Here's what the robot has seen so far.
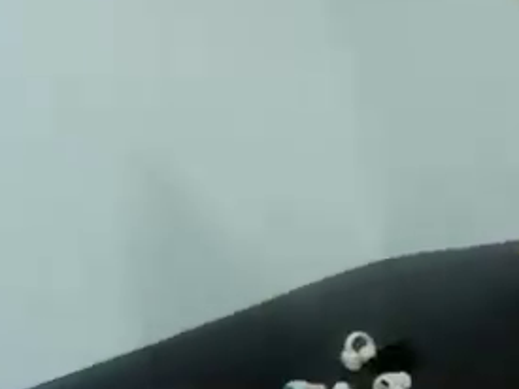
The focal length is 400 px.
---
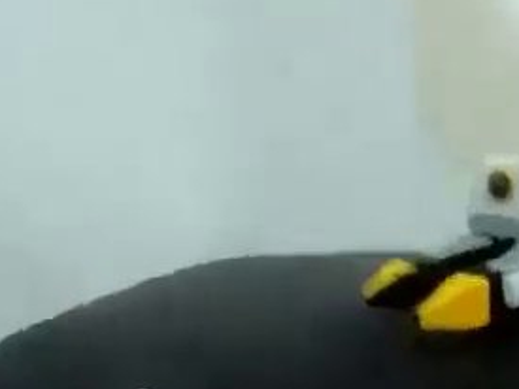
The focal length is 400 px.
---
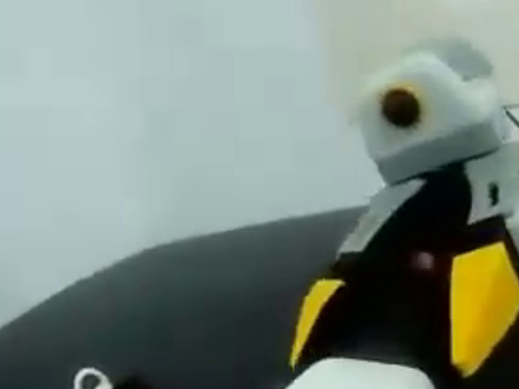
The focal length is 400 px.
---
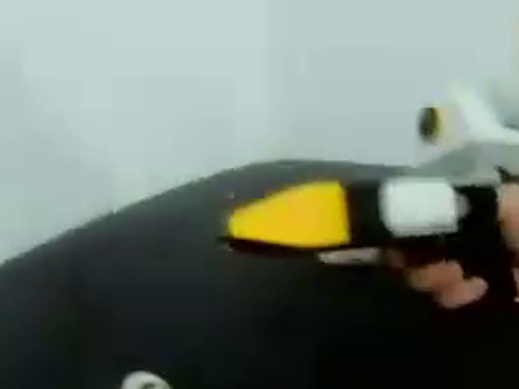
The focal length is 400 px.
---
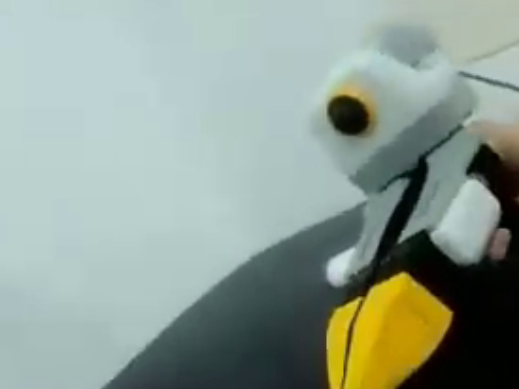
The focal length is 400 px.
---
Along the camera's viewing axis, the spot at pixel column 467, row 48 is 0.557 m out.
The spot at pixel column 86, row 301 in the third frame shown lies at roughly 0.519 m from the camera.
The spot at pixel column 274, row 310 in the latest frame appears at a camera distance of 0.380 m.
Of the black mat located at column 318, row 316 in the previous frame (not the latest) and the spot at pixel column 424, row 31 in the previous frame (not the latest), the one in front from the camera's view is the black mat located at column 318, row 316 in the previous frame (not the latest).
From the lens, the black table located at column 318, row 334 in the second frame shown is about 0.337 m away.
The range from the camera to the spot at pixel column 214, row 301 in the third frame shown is 0.356 m.
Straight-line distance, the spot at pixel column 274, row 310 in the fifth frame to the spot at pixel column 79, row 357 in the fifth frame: 0.352 m.
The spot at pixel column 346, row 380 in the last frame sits 0.116 m from the camera.
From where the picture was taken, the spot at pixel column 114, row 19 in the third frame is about 0.858 m away.
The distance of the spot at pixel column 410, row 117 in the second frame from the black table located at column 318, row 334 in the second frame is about 0.482 m.
